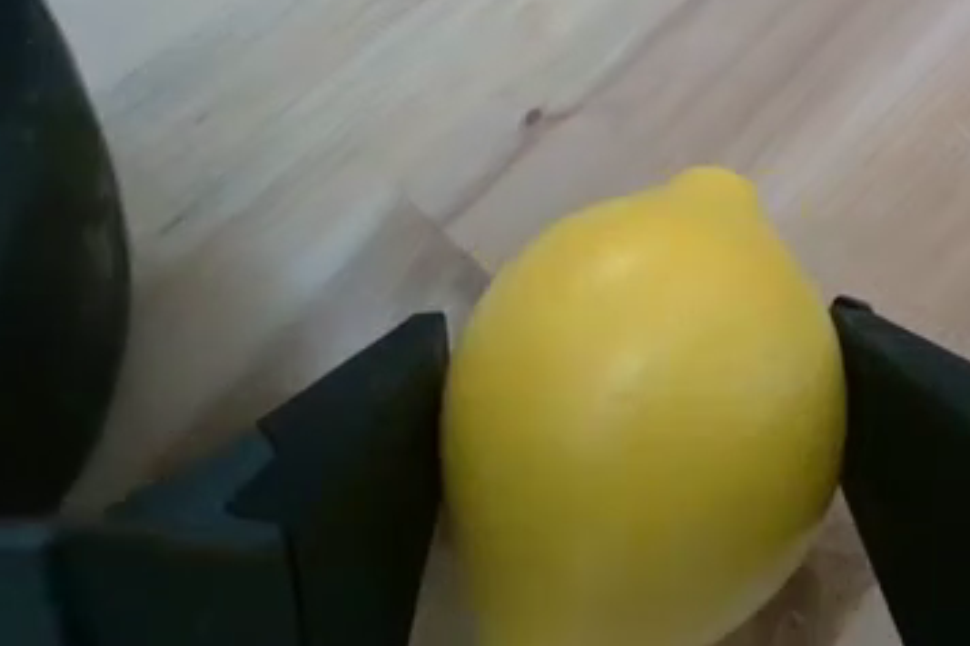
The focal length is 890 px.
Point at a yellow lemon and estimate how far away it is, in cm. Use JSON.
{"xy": [644, 407], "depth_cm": 8.1}
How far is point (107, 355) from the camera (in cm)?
9.9
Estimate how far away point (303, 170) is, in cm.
13.5
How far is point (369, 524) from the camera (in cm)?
7.5
